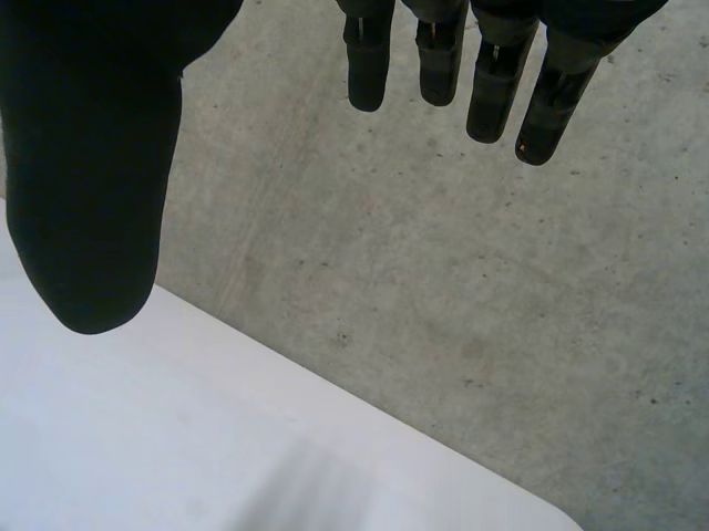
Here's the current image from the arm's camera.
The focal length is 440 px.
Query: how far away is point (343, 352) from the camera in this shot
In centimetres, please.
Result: 69.3
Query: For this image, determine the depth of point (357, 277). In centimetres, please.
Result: 67.5
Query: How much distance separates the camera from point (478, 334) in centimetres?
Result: 64.5
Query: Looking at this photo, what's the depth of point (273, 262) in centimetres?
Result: 70.3
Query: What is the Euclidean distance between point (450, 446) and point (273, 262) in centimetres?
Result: 39.8
